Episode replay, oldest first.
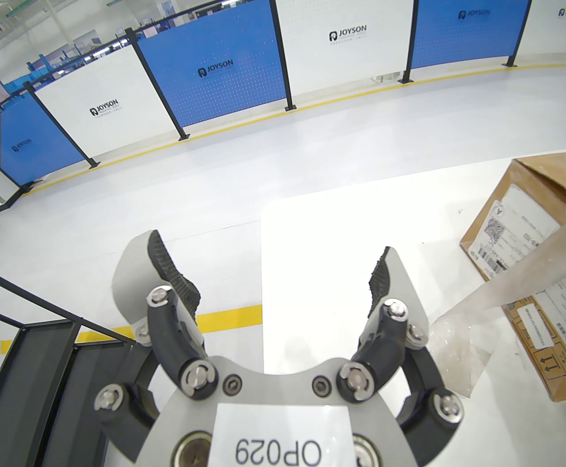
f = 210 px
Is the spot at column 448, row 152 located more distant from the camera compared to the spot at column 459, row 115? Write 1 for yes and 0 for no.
0
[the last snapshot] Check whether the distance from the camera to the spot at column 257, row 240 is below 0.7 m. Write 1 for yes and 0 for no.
0
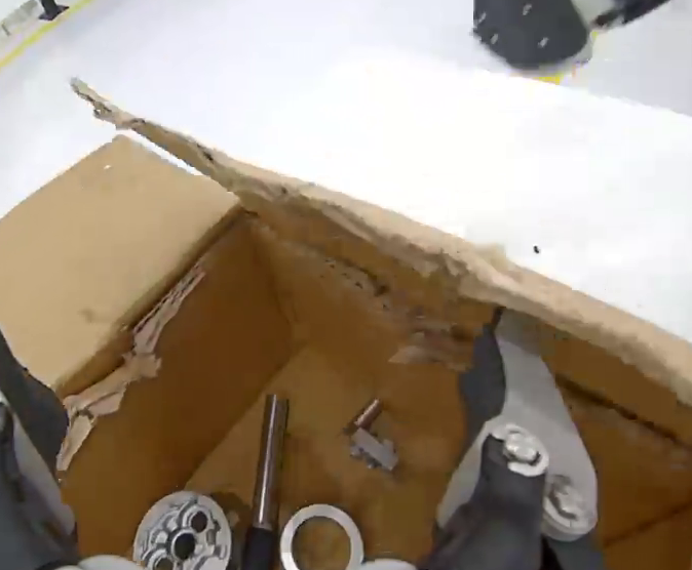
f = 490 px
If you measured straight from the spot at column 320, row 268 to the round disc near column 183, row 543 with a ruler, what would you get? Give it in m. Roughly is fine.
0.2
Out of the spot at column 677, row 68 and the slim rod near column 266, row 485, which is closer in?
slim rod near column 266, row 485
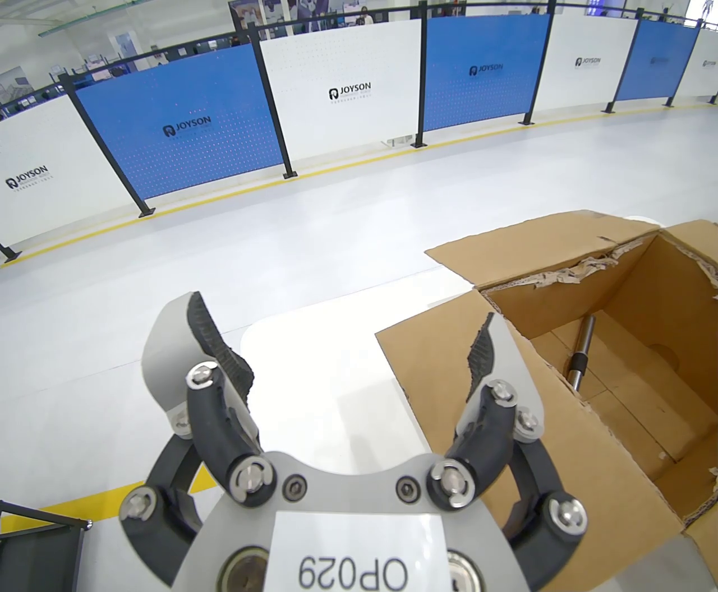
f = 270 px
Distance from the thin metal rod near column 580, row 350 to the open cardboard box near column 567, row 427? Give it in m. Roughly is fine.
0.3
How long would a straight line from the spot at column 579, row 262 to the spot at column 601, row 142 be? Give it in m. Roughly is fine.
3.6
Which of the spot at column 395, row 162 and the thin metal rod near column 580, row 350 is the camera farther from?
spot at column 395, row 162
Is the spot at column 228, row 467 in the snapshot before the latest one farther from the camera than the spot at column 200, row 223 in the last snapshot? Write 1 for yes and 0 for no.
0
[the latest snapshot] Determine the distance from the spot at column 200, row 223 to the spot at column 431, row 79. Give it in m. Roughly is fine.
2.5
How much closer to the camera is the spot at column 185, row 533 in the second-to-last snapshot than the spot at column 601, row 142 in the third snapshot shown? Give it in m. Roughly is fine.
2.3
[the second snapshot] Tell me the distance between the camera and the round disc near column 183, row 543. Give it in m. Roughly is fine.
0.3
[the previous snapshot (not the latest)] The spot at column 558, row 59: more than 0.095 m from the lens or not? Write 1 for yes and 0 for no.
1
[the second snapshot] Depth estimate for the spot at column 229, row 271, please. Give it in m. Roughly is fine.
0.3
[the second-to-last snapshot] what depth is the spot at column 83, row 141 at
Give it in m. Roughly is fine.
1.7
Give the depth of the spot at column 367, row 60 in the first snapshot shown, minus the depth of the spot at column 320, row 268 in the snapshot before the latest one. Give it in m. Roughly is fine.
2.0
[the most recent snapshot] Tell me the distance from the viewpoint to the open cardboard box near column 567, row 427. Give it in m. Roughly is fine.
0.2
